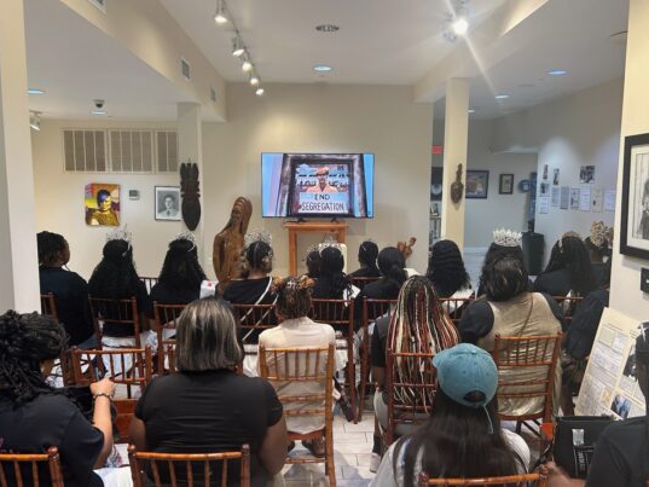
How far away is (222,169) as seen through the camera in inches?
292

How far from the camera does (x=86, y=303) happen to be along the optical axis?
3.46 m

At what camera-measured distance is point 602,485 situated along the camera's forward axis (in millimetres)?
1197

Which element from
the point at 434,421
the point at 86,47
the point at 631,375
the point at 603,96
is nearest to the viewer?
the point at 434,421

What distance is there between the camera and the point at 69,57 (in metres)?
3.77

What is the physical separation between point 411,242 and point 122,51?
4865mm

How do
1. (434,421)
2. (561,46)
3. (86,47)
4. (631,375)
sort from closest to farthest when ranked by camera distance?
(434,421) < (631,375) < (86,47) < (561,46)

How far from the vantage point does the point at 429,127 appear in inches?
293

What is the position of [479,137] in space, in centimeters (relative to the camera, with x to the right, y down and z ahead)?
(331, -227, 1098)

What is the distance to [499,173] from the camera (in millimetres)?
11098

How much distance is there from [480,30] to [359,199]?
3.09 meters

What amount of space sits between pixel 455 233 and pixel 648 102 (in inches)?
136

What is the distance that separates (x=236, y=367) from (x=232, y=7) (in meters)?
3.24

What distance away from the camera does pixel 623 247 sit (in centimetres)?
244

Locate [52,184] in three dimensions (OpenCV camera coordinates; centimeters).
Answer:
(-401, -87, 770)

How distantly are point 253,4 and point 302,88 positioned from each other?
3.26m

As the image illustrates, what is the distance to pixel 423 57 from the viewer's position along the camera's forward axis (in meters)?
5.68

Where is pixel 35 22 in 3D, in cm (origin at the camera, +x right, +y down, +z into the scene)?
(-161, -124, 292)

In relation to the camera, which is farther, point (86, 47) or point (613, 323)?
point (86, 47)

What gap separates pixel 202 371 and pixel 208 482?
0.34 metres

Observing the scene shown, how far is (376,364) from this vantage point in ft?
8.61

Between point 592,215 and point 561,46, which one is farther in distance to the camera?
point 592,215

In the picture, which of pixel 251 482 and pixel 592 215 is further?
pixel 592 215
